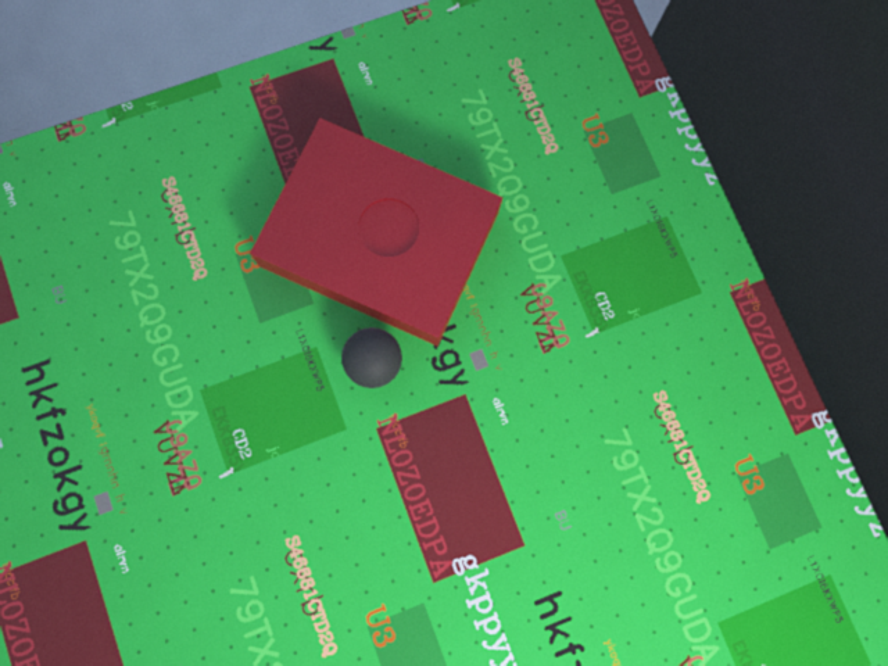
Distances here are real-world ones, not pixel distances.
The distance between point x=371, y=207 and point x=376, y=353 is 0.13 m.
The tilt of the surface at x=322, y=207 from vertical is 90°.
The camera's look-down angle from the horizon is 79°.
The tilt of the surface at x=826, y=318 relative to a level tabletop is 90°.
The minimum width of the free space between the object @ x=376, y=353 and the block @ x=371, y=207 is 0.01 m.
